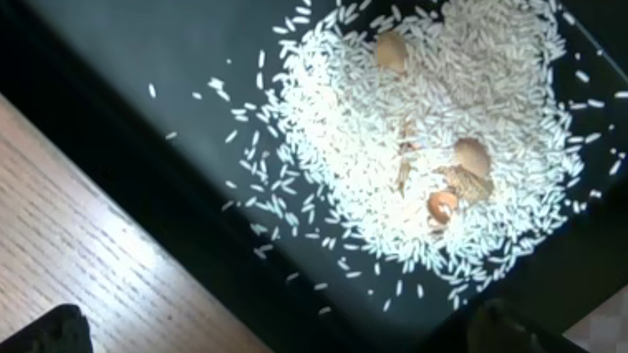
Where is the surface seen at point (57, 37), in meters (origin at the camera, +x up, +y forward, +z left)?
(0.060, 0.222, 0.112)

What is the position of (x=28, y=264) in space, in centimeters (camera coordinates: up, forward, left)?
(-4.3, 25.3, 13.8)

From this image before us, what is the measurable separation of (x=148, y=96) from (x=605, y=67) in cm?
19.1

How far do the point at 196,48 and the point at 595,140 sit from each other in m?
0.172

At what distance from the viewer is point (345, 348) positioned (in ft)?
0.852

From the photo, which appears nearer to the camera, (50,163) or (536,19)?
(536,19)

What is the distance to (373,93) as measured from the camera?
0.224m

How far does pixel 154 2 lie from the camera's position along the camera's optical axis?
21.8 centimetres

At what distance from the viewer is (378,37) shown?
220mm

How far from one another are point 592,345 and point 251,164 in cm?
17.5

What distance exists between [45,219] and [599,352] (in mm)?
263

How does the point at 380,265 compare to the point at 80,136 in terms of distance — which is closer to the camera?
the point at 80,136

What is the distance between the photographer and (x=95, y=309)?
0.259 m

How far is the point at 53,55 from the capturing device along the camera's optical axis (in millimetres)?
224

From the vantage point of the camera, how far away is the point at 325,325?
256mm

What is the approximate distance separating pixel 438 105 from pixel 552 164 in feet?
0.185

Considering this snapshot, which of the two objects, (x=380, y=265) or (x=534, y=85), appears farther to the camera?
(x=380, y=265)

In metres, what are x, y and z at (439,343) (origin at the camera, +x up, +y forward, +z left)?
(-0.076, 0.255, -0.057)

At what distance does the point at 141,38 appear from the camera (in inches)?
8.74

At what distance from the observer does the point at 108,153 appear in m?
0.217

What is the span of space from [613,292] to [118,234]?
20.8cm
